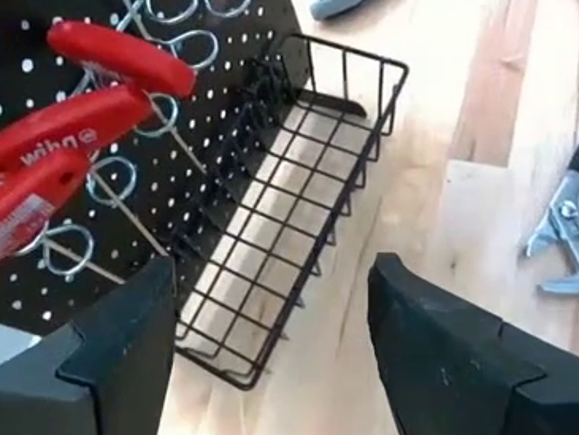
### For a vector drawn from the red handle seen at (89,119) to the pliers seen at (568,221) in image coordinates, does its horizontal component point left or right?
right

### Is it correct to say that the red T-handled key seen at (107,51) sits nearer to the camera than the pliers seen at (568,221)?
yes

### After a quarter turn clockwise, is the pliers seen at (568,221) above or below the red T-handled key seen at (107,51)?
below

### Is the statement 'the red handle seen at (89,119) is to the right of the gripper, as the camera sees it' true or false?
false

